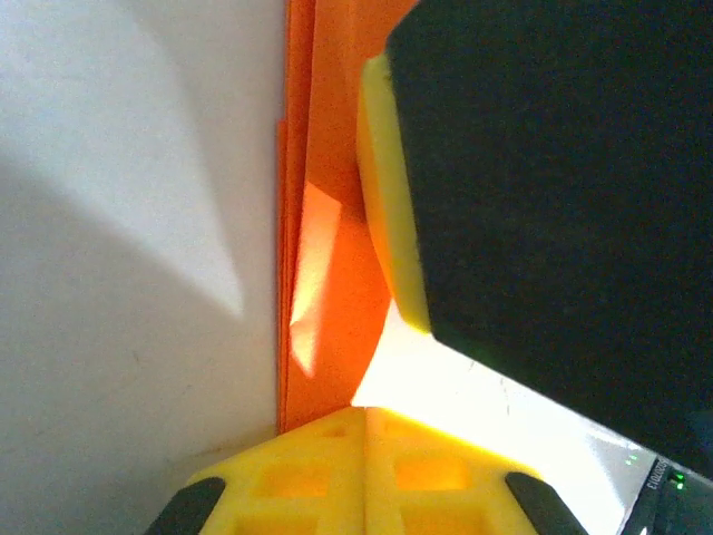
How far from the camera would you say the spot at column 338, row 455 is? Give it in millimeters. ~70 millimeters.
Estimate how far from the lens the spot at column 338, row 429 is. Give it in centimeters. ~8.0 centimeters.
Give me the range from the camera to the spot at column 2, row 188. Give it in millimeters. ~51 millimeters.
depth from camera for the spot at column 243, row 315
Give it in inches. ~2.9 inches.
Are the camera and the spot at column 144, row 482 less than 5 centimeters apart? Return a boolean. False
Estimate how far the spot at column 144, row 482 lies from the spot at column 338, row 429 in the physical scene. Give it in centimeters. ~3.3 centimeters.
